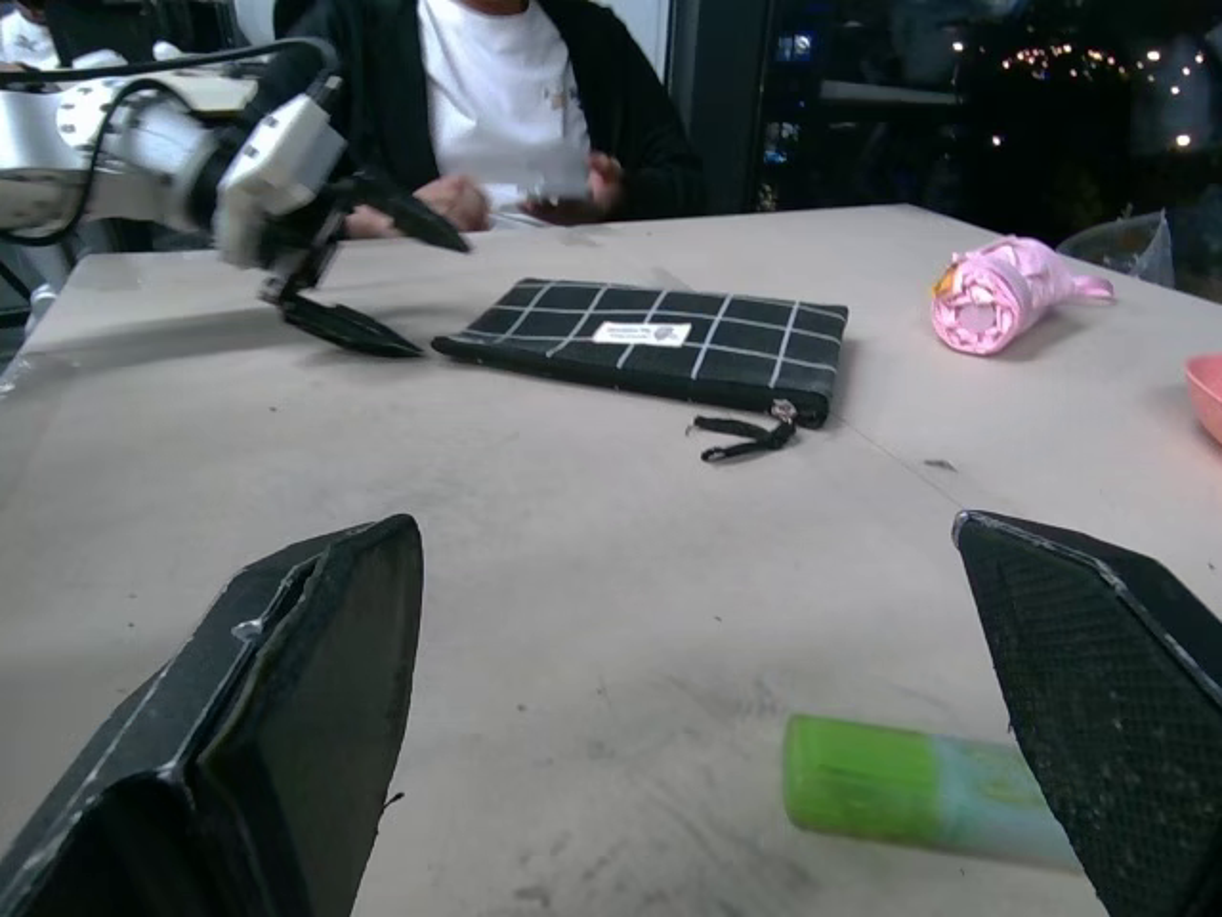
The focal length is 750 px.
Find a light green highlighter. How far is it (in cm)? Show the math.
Pixel: (863, 782)
Edges: (925, 848), (942, 738)
Apparent size = sqrt((942 - 925)**2 + (848 - 738)**2) = 111 px
Real size ~ 2.9 cm
Distance from the camera = focal length * real size / apparent size = 750 * 2.9 / 111 = 19.6 cm
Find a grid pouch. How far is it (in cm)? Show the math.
Pixel: (711, 348)
Edges: (437, 350), (832, 389)
Apparent size = sqrt((832 - 437)**2 + (389 - 350)**2) = 397 px
Real size ~ 21.8 cm
Distance from the camera = focal length * real size / apparent size = 750 * 21.8 / 397 = 41.2 cm
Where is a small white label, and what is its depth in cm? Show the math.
Pixel: (646, 335)
Edges: (594, 335), (688, 335)
Apparent size = 688 - 594 = 94 px
Real size ~ 5.3 cm
Distance from the camera = focal length * real size / apparent size = 750 * 5.3 / 94 = 42.3 cm
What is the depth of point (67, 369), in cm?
40.6
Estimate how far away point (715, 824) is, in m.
0.18
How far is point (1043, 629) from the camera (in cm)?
8.2
